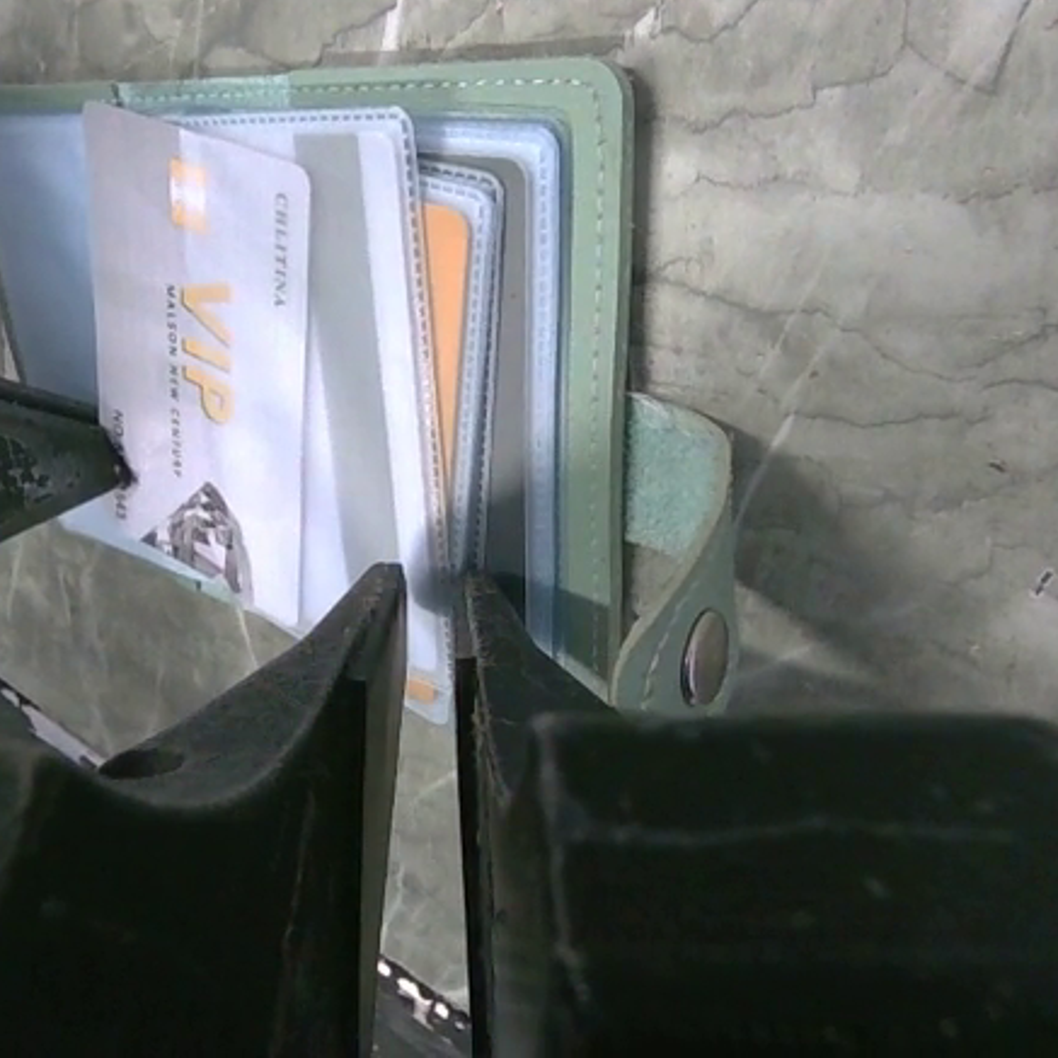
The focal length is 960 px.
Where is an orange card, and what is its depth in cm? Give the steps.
Pixel: (444, 228)
Opposite edges: (447, 207), (447, 483)
Apparent span = 483 − 207 = 276 px
Real span ≈ 4.0 cm
Distance from the camera = focal length × real span / apparent span = 960 × 4.0 / 276 = 13.9 cm
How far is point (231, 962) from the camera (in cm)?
5.7
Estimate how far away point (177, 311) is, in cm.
16.7
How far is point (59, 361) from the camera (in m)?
0.206
